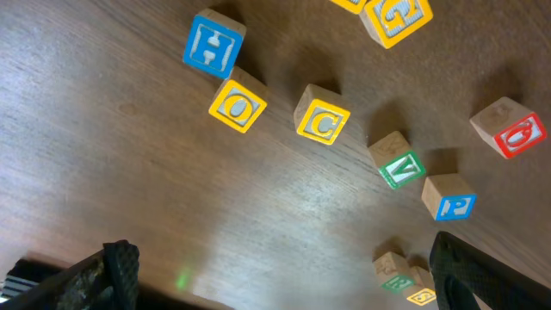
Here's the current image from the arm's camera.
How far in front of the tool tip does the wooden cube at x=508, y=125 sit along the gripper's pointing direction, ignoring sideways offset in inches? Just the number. 4.9
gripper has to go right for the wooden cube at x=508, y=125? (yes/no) Yes
